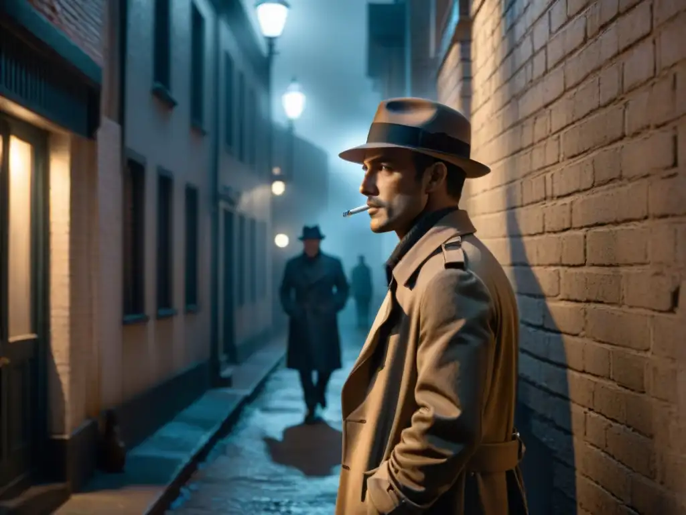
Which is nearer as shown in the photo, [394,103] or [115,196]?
[394,103]

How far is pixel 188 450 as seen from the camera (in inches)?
305

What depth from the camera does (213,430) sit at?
340 inches

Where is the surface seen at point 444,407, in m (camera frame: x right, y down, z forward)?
(0.27, 0.39, 2.23)

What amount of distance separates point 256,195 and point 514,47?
15.1 metres

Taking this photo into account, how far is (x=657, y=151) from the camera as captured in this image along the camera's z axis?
2533 mm

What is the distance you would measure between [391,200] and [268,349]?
15.8m

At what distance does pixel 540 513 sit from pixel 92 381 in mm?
4120

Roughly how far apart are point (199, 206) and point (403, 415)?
9.85m

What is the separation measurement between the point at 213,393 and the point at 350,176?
49800 mm

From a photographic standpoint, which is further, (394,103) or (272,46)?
(272,46)

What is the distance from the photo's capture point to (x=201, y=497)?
6.62m

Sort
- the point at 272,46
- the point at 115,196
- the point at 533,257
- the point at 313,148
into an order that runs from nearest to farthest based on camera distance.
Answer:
the point at 533,257
the point at 115,196
the point at 272,46
the point at 313,148

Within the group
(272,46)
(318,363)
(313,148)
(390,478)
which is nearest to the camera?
(390,478)

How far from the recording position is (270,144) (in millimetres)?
21266

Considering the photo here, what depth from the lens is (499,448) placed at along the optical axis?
2514mm

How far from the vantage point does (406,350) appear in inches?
96.7

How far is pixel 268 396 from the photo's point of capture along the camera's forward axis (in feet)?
39.2

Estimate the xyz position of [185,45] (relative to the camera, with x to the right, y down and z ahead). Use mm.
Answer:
(-2060, -2772, 11195)

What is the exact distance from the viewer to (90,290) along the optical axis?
6.70 metres

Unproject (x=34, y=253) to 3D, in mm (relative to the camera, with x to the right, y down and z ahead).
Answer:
(-2205, -31, 6102)

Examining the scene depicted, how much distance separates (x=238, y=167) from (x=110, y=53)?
8544 mm

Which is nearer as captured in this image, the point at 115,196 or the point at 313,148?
the point at 115,196
